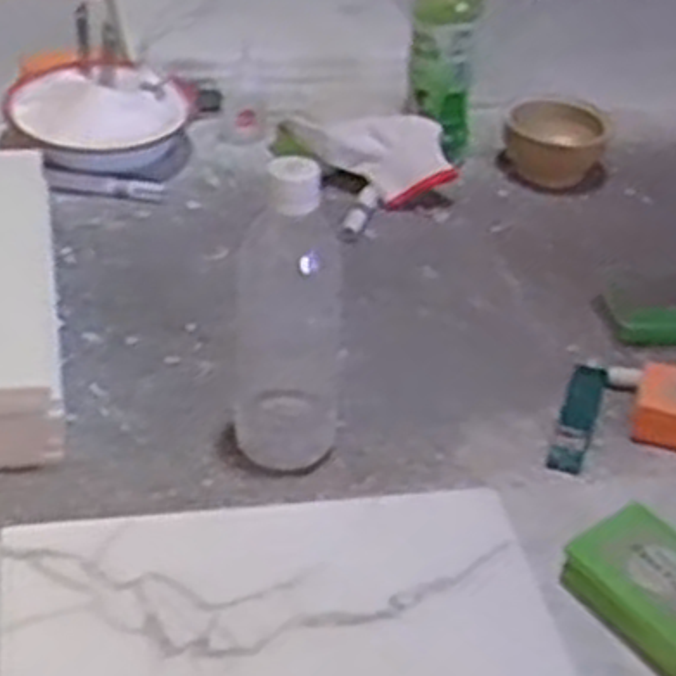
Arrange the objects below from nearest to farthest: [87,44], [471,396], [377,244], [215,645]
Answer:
1. [215,645]
2. [471,396]
3. [377,244]
4. [87,44]

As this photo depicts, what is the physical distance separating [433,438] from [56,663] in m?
0.312

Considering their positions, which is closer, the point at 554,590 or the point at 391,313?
the point at 554,590

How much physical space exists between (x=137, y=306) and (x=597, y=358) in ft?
1.148

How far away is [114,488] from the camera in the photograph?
80.8 cm

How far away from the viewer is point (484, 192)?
1165mm

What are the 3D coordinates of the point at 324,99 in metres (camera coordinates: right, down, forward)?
(-0.013, -0.226, 1.207)

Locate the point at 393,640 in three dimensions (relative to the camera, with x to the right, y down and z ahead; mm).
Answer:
(30, 165, 694)

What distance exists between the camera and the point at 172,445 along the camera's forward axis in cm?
84.2

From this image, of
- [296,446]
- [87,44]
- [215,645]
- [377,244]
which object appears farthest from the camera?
[87,44]

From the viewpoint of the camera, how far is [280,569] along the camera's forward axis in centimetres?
71.9

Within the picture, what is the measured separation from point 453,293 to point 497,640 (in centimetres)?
37.6

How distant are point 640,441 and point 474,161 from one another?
0.401m

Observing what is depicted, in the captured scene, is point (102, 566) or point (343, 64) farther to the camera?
point (343, 64)

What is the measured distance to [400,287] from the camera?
3.309 ft

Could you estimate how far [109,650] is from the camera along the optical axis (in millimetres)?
679

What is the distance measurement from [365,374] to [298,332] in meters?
0.111

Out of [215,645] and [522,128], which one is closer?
[215,645]

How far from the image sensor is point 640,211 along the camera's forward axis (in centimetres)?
116.7

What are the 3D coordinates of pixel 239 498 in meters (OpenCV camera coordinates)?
(-0.062, 0.102, 0.807)

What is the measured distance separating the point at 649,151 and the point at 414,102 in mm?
251

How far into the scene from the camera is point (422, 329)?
0.980 m

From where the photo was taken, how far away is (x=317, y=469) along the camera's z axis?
82.0 cm
